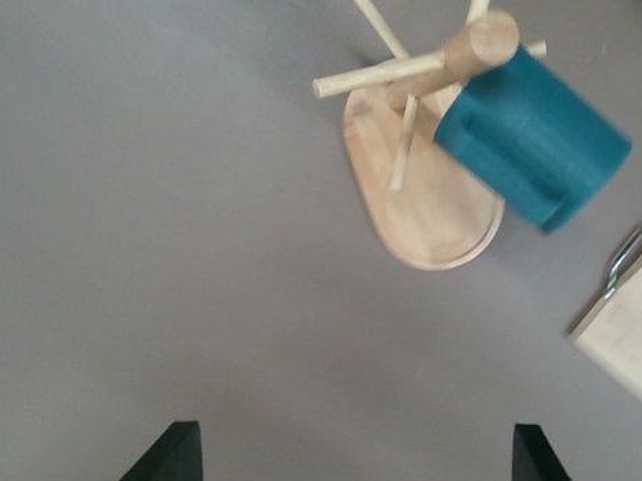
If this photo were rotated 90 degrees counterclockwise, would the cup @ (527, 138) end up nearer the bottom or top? top
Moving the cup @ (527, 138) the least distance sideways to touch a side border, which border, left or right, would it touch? right
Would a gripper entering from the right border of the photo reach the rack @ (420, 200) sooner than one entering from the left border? yes
